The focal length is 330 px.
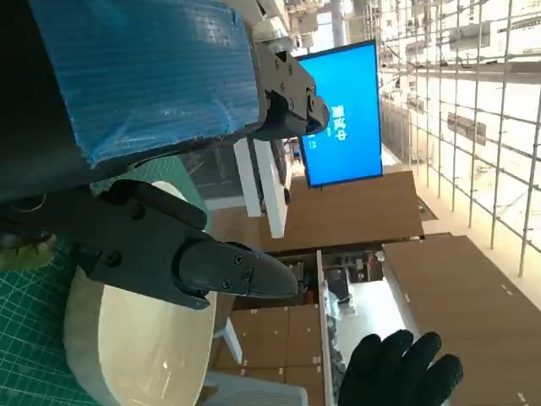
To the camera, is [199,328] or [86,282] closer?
[86,282]

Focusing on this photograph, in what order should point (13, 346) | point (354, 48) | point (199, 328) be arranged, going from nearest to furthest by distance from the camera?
point (13, 346), point (199, 328), point (354, 48)

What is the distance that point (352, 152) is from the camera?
1451 mm

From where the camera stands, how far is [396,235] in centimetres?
382.8

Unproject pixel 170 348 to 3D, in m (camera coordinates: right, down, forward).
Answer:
(-0.125, 0.180, 0.415)

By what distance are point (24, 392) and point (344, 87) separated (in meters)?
1.361

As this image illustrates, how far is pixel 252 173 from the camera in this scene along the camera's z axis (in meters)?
1.386

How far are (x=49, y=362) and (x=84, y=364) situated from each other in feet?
0.093

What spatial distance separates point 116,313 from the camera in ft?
1.100

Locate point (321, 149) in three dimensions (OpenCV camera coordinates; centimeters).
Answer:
(23.4, -25.0, 148.8)

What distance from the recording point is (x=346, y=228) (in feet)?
13.091

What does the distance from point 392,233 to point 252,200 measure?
2852 millimetres

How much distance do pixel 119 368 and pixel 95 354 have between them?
0.100 meters

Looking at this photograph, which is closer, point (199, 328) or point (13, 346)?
point (13, 346)

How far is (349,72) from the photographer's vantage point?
1316 millimetres

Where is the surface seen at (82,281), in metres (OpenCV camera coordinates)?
(-0.153, 0.062, 0.270)

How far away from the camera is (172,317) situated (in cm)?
43.5

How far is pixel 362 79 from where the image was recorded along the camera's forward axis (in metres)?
1.317

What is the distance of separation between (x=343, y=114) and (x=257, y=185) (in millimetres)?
473

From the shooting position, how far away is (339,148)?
1463 millimetres

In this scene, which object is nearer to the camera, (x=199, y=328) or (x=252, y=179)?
(x=199, y=328)

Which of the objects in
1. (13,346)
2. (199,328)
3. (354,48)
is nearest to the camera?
(13,346)

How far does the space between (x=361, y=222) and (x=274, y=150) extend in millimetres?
2753
